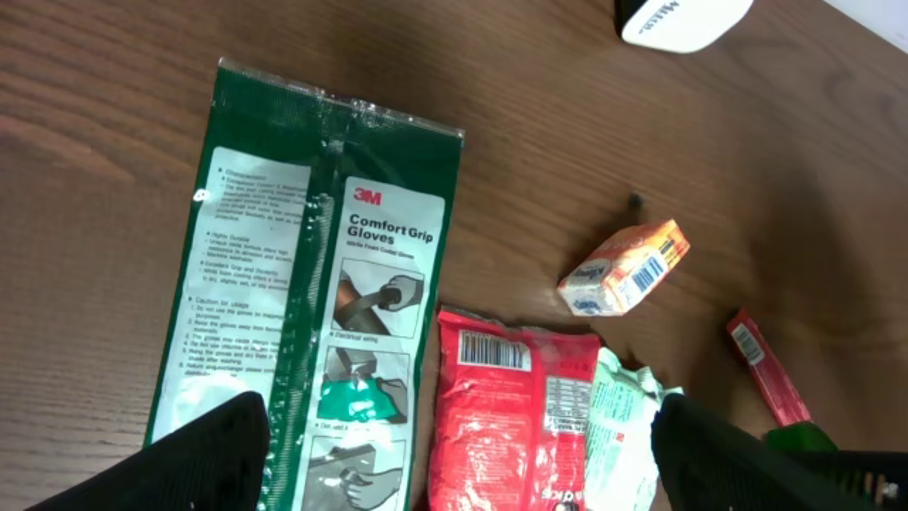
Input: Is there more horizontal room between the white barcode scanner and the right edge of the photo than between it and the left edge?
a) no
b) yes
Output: a
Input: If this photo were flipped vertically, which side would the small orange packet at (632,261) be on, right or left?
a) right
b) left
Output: a
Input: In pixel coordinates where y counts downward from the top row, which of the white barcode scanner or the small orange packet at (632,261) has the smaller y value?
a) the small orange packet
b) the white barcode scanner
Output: b
